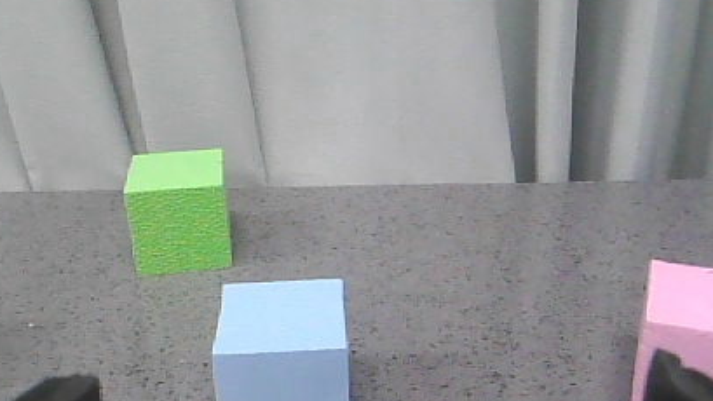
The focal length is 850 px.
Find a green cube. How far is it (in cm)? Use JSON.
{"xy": [176, 201], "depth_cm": 53.2}
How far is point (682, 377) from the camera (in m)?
0.097
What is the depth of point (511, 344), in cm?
47.8
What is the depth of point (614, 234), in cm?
58.8
